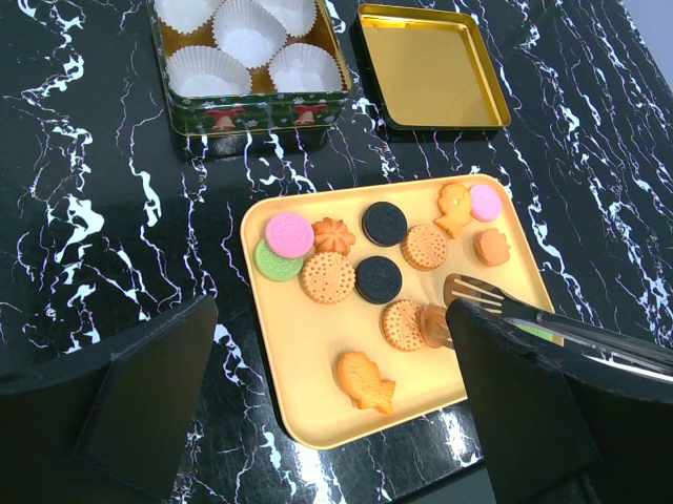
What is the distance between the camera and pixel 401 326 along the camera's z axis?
37.9cm

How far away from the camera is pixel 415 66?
0.507m

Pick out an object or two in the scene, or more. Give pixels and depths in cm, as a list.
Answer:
- orange tray (315, 389): 34.7 cm
- black marbled table (95, 221): 33.7 cm

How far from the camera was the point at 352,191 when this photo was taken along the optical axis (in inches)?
16.10

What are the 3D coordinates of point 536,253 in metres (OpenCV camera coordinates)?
(0.231, -0.003, 0.474)

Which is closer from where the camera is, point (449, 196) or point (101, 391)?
point (101, 391)

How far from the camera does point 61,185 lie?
0.337 meters

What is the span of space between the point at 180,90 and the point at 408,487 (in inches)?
16.44

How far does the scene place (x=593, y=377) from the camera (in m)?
0.078

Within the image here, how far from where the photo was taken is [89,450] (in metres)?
0.073

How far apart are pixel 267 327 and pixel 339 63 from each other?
0.895 ft

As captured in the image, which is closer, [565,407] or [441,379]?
[565,407]

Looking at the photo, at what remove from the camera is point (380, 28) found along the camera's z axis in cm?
50.7

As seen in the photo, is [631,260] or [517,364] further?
[631,260]

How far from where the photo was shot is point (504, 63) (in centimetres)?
56.2

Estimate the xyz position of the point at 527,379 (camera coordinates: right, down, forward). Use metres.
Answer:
(0.043, 0.028, 0.092)

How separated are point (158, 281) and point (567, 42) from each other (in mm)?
677

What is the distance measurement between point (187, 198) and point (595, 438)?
0.357m
